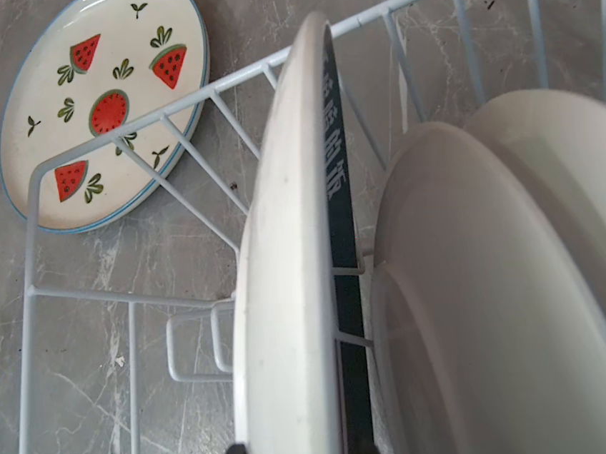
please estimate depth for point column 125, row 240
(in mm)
348
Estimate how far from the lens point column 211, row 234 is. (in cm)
32.0
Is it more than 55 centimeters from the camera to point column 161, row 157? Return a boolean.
false
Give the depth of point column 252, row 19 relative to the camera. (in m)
0.351
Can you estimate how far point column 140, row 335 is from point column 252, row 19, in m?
0.225
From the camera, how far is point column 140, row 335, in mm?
323
